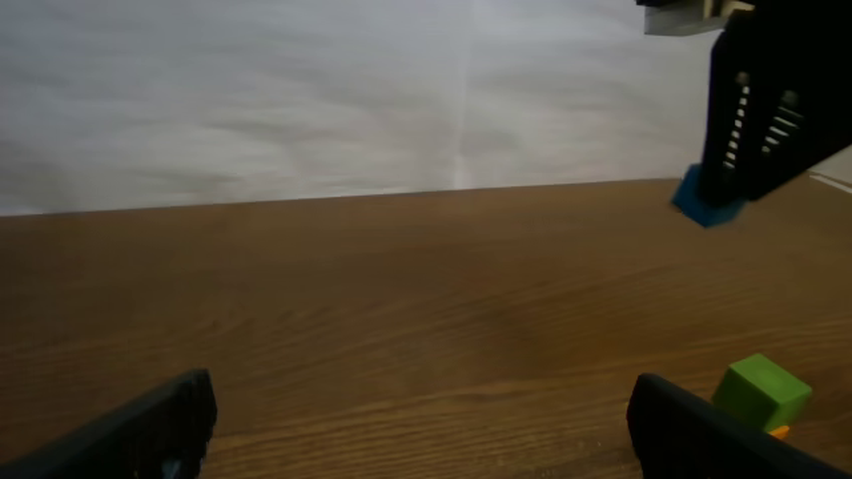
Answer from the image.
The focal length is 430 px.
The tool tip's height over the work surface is 18.1 centimeters.
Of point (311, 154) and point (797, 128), point (797, 128) is higher.
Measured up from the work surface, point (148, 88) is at 15.5 centimeters.
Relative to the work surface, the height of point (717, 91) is 23.0 centimeters.
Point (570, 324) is 0.0 centimeters above the work surface.
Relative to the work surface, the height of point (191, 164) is 5.6 centimeters.
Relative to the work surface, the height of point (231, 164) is 5.4 centimeters.
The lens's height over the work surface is 25.9 centimeters.
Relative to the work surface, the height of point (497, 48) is 21.2 centimeters.
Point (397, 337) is 0.0 centimeters above the work surface.
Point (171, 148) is 8.0 centimeters above the work surface.
